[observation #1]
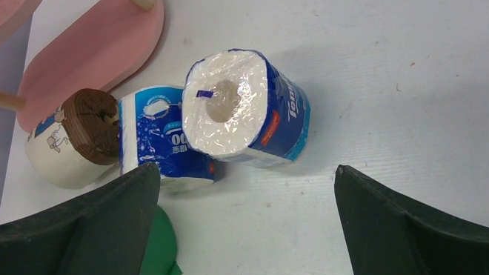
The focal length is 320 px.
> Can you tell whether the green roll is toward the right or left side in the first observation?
left
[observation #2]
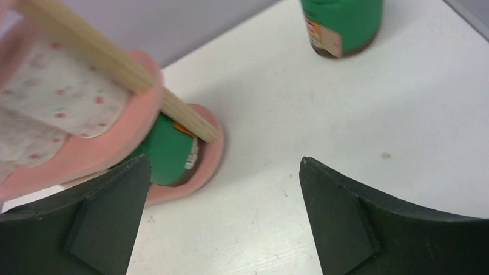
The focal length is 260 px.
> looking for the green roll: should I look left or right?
right
